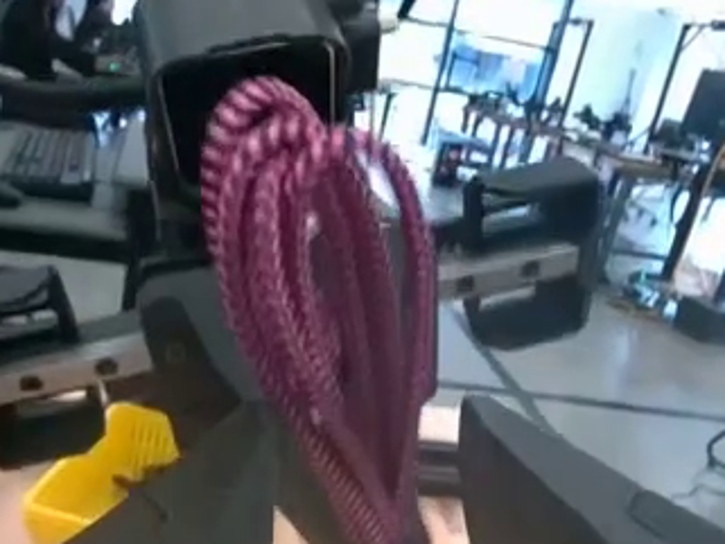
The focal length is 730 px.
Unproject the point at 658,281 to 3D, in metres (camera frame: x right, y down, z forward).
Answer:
(1.791, 0.059, 4.595)

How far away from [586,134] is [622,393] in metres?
2.487

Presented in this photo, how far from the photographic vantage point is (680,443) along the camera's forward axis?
297.9cm

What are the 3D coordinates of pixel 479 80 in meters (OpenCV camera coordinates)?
(0.817, -1.353, 5.297)

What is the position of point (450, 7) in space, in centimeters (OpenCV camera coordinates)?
(60.8, -185.7, 527.5)

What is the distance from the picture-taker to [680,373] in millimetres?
3756

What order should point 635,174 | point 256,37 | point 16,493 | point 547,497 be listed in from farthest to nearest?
point 635,174, point 16,493, point 256,37, point 547,497

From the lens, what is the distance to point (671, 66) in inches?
204.53

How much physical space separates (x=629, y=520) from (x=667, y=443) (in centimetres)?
318.2

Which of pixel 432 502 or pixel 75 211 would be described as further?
pixel 75 211

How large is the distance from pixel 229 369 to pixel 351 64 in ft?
0.266

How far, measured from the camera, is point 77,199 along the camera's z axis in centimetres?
113.5

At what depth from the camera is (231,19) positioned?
0.175 m

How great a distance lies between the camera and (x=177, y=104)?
172 mm

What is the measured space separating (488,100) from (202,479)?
5418 mm

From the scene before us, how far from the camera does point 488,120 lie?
5262 mm

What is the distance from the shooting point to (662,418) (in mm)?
3165

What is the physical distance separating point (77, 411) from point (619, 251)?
5.223 meters

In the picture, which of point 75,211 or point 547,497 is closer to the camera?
point 547,497

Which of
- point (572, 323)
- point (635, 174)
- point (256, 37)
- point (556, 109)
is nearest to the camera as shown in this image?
point (256, 37)

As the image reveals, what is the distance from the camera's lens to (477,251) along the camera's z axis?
8.43 inches

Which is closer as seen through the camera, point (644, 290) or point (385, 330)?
point (385, 330)

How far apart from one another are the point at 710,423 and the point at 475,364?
1016 mm
